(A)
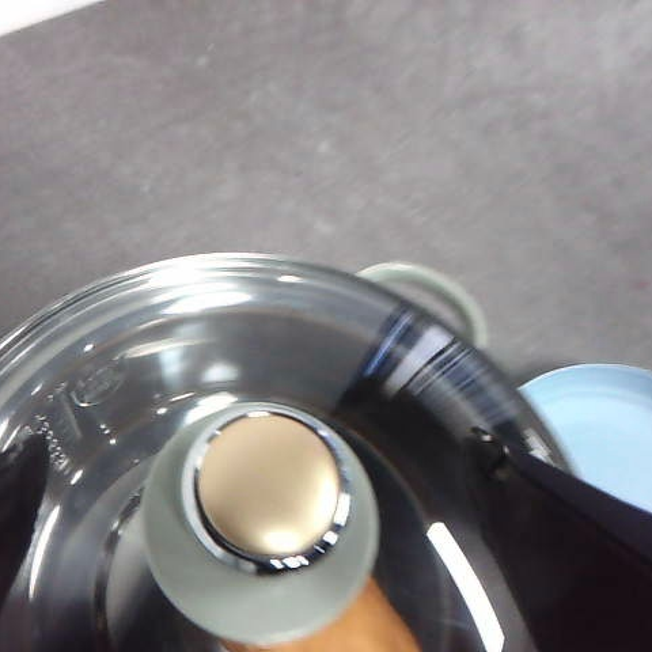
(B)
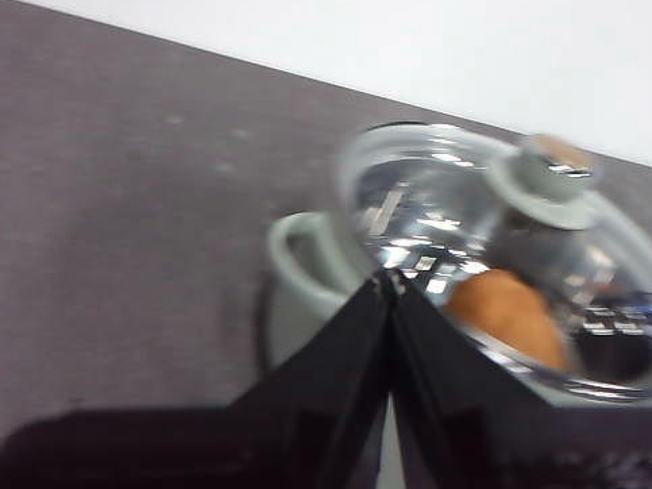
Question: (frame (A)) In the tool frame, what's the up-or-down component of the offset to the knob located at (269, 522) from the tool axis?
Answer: You need 1.4 inches down.

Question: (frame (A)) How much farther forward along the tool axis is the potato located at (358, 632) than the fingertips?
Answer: 2.6 inches more.

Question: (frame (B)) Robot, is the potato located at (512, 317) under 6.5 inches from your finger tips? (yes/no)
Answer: no

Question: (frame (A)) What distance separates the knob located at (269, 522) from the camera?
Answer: Estimated at 6.5 inches.

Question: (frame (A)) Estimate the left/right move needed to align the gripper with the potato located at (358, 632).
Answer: It comes to 1.5 inches right.

